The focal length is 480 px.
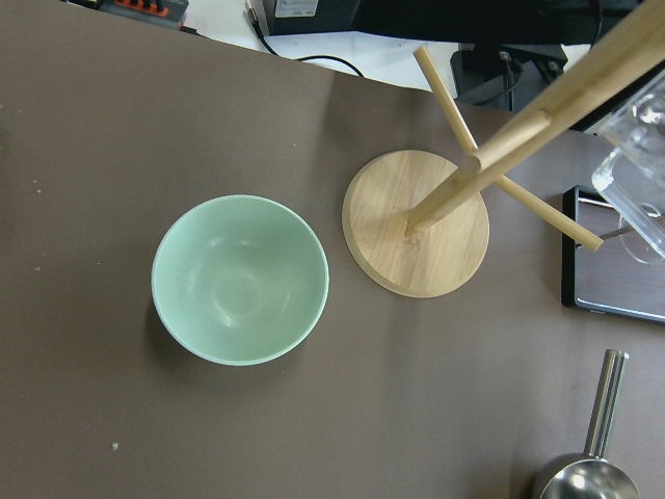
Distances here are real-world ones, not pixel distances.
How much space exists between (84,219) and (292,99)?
22.4cm

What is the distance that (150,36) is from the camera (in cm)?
46.7

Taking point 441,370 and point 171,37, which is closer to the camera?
point 441,370

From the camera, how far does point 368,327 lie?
439 mm

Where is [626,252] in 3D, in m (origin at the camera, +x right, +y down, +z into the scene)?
(0.314, 0.004, 0.515)

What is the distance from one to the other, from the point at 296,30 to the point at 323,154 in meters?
0.234

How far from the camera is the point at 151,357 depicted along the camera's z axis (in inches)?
15.55

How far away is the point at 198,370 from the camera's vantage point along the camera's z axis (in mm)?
400

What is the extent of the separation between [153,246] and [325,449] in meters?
0.228

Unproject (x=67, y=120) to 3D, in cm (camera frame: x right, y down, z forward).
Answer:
(-23.9, -11.5, 43.0)

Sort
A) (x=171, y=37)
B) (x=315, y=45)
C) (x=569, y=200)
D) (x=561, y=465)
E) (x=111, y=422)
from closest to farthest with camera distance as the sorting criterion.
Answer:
(x=111, y=422)
(x=561, y=465)
(x=171, y=37)
(x=569, y=200)
(x=315, y=45)

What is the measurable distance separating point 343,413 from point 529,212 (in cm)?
28.3

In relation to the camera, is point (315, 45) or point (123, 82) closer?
point (123, 82)

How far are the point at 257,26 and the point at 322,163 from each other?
25.8 cm

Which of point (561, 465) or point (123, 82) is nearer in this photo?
point (561, 465)

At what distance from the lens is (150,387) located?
38.9 cm

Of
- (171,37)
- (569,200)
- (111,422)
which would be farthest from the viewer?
(569,200)

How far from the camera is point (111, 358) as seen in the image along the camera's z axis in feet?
1.275

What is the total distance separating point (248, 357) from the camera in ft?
1.188

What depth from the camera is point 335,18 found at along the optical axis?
0.607 metres

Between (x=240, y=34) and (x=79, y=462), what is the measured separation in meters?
0.500

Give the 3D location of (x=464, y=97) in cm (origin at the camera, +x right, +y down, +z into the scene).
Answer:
(16.6, -19.0, 60.6)

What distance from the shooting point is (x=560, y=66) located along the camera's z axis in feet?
2.159
